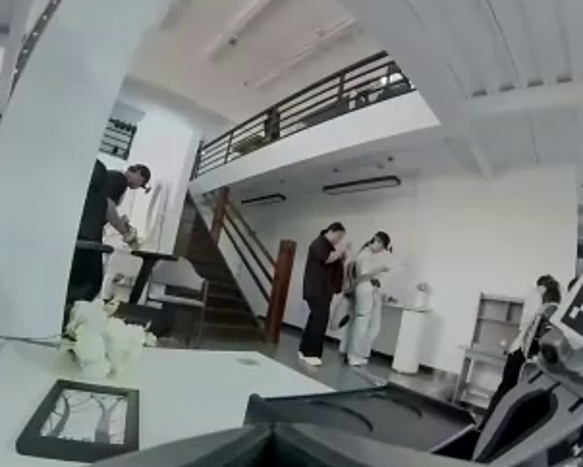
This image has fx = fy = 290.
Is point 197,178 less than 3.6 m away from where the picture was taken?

No.

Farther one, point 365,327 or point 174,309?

Point 365,327.

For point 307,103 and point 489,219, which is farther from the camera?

Point 307,103.

